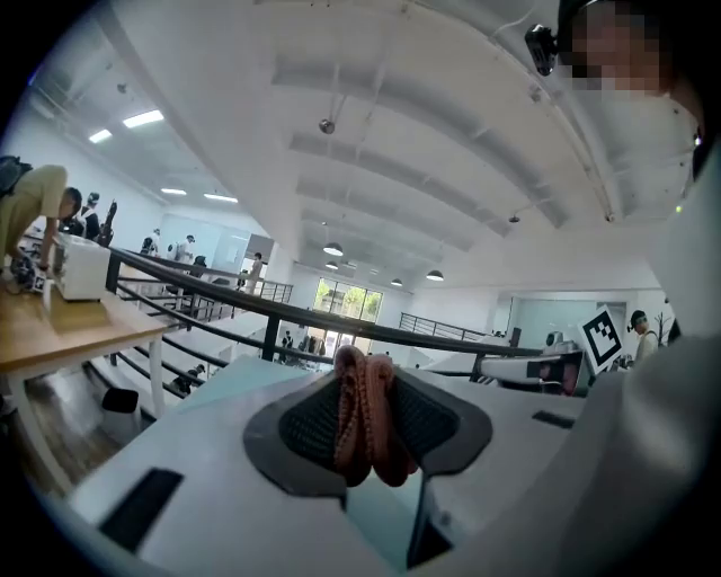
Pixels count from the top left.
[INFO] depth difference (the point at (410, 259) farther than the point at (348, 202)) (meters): 2.18
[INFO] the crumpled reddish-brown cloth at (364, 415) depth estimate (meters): 0.08
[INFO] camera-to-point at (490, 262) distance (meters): 4.31
